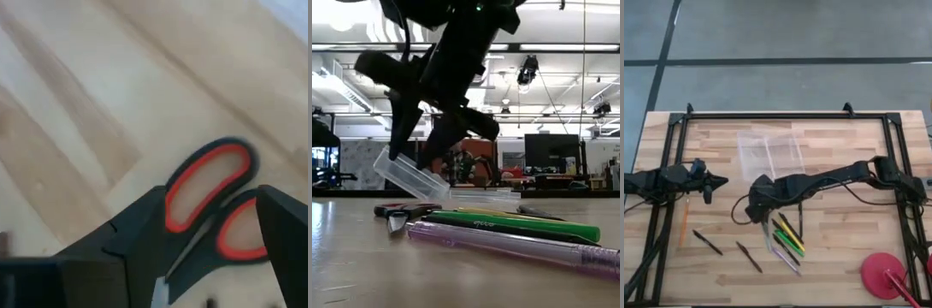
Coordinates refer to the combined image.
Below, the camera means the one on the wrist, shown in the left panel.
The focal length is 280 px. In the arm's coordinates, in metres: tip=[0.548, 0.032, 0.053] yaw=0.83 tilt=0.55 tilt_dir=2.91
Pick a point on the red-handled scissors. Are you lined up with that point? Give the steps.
Red-handled scissors: pixel (213, 201)
Where the gripper would land: (238, 195)
Gap right in the picture ≈ -0.015 m
Gap up in the picture ≈ -0.003 m
Picture right, in the arm's axes = (cos(yaw), sin(yaw)) = (cos(0.83), sin(0.83)) = (0.675, 0.738)
Picture up, in the arm's axes = (-sin(yaw), cos(yaw)) = (-0.738, 0.675)
Move = gap right * picture right + gap up * picture up = -0.015 * (0.675, 0.738) + (-0.003) * (-0.738, 0.675) = (-0.008, -0.013) m
New position = tip + move = (0.548, 0.032) + (-0.008, -0.013) = (0.540, 0.019) m
Distance to move = sqrt((-0.008)^2 + (-0.013)^2) = 0.015 m
Lined up (within 0.02 m)? 0.015 < 0.02, so yes
